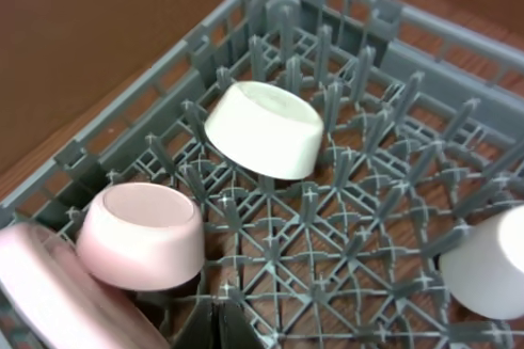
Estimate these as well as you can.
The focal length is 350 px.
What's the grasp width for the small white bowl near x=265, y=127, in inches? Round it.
My estimate is 4 in.
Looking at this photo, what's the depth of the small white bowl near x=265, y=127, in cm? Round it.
30 cm or so.
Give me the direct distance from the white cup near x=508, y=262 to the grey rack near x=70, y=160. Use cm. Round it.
38 cm
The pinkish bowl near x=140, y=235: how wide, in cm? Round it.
Just about 11 cm.
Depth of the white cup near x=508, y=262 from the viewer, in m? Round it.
Roughly 0.23 m from the viewpoint.
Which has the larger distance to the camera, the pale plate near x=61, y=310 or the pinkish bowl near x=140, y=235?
The pinkish bowl, I'd say.
